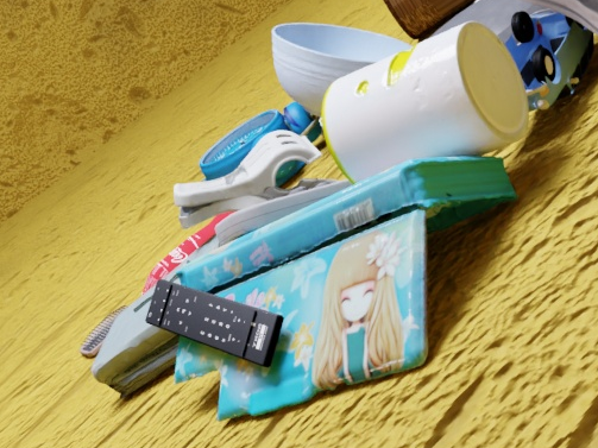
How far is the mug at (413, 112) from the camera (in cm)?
69.0
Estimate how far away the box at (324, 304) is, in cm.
66.6
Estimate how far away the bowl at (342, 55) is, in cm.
109.2
